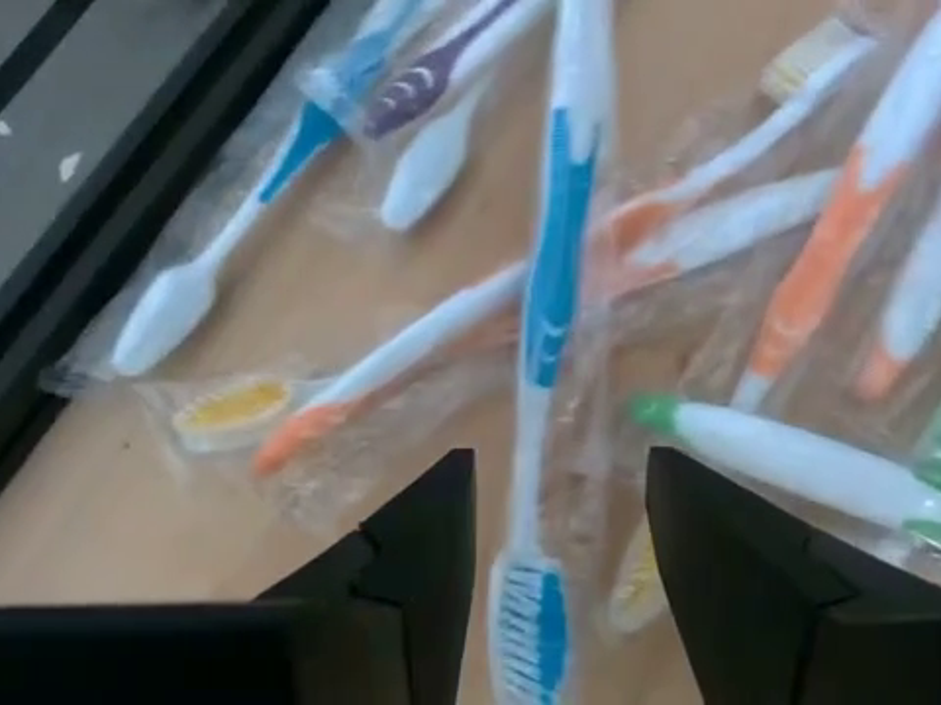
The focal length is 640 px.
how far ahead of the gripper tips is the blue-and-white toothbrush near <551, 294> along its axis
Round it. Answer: 3 centimeters
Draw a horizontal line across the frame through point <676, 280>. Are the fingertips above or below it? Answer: below
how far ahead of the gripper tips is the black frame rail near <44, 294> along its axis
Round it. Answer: 5 centimeters
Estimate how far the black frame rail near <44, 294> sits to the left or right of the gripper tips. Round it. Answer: left: 12 centimeters
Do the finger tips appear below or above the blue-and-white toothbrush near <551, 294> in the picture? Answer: below
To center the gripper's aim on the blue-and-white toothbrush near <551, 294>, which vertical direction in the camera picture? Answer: up
